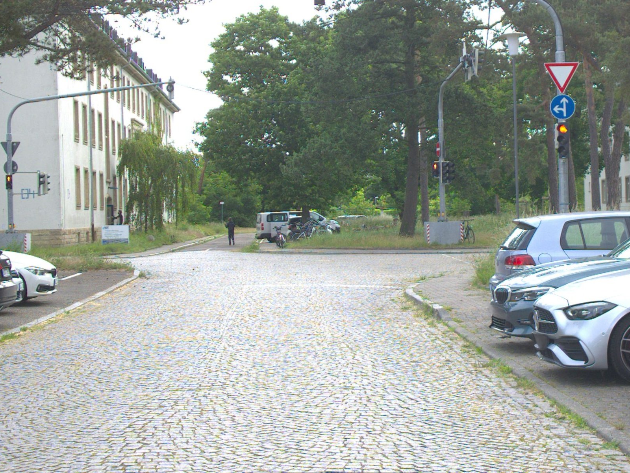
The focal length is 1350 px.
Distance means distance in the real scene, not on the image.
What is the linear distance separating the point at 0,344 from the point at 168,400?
22.7 ft

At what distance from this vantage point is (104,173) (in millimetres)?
74775

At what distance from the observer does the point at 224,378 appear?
40.6ft

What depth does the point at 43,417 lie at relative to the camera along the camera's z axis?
10.2 metres

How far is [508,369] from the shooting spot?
1360cm

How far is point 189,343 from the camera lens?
52.4ft

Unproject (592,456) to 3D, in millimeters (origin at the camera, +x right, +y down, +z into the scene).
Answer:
(1804, 1421, 8752)

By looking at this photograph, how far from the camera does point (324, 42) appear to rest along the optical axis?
2852 inches

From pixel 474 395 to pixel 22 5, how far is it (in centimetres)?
2524

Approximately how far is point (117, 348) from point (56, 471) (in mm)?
7557

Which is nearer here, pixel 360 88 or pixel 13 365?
pixel 13 365

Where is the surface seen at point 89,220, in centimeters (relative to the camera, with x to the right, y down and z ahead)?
(-1164, -83, 6980)

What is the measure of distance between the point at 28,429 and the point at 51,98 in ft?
155

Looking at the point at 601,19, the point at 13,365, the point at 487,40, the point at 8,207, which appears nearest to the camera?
the point at 13,365

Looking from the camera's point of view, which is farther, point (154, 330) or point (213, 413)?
point (154, 330)

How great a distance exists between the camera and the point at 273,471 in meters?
8.03

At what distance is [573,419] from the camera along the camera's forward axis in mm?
10284

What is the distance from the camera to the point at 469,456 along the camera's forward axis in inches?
336

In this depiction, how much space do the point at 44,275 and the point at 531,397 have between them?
14.2 metres

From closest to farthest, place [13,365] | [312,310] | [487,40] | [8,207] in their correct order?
1. [13,365]
2. [312,310]
3. [487,40]
4. [8,207]

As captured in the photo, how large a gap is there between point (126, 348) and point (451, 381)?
4.68m

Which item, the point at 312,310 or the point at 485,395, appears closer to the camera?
the point at 485,395

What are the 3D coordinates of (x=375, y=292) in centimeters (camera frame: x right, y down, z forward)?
(118, 108, 2612)
